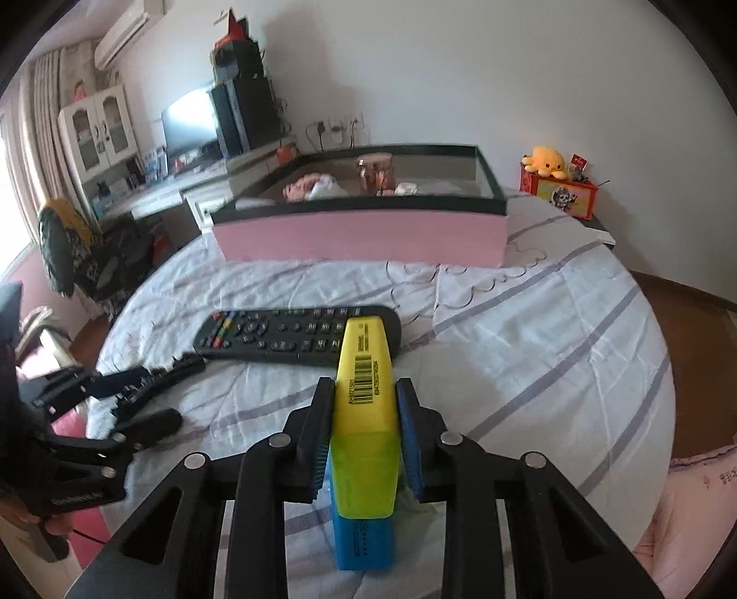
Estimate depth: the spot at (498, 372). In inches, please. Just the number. 5.4
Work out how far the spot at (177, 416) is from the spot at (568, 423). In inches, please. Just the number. 8.5
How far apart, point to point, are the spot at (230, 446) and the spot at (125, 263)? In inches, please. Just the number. 71.9
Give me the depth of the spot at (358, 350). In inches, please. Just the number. 5.0
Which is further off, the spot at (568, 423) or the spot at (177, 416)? spot at (177, 416)
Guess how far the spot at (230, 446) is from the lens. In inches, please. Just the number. 5.0
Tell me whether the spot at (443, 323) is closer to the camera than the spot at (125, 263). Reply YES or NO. YES
